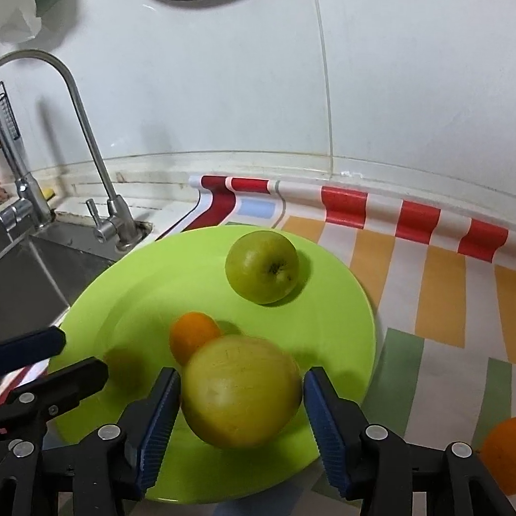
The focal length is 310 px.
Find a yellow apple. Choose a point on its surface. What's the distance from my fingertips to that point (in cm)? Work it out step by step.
Where the fingertips would meet: pixel (244, 375), depth ~ 12.9 cm
Yellow apple: pixel (240, 389), depth ~ 10.4 cm
Forward = object depth - fingertip depth = 10.4 - 12.9 = -2.5 cm
Right of the fingertips ~ -0.2 cm
Down from the fingertips ~ -0.2 cm
Distance = sqrt(forward**2 + right**2 + down**2) = sqrt((-2.5)**2 + (-0.2)**2 + (-0.2)**2) = 2.5 cm
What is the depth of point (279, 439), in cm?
13.4
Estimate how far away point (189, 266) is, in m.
0.250
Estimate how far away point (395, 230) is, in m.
0.252
